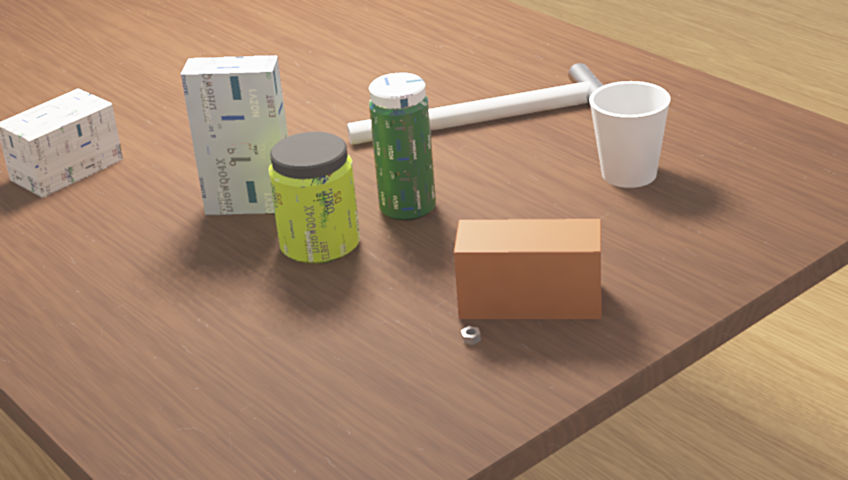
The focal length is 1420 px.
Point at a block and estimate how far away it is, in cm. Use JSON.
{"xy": [528, 269], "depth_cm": 130.8}
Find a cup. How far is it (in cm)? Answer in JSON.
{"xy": [629, 134], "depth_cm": 149.1}
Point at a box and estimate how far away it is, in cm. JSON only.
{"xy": [234, 130], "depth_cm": 149.1}
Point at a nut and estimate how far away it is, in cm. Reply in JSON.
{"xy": [471, 335], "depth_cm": 130.8}
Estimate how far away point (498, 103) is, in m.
1.68
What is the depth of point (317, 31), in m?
1.96
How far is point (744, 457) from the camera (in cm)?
211.0
